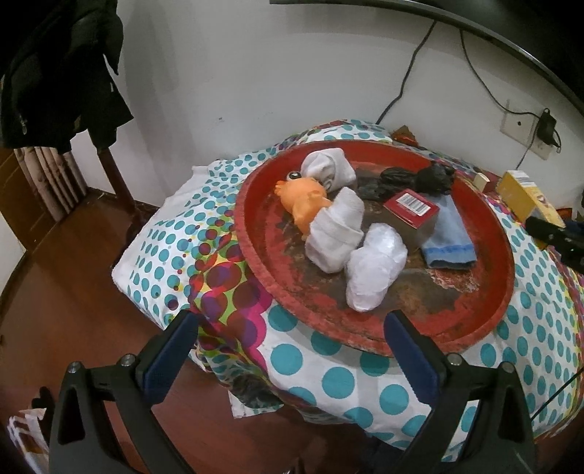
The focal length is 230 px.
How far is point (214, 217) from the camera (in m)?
0.42
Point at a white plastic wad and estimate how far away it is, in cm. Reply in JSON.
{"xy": [375, 266], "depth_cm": 15.8}
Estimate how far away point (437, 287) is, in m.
0.19
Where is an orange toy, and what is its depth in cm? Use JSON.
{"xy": [303, 198], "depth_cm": 20.7}
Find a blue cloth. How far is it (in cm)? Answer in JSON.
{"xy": [448, 236], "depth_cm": 20.0}
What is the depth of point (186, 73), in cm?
48.6
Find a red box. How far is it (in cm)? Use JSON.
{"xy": [411, 210], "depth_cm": 19.4}
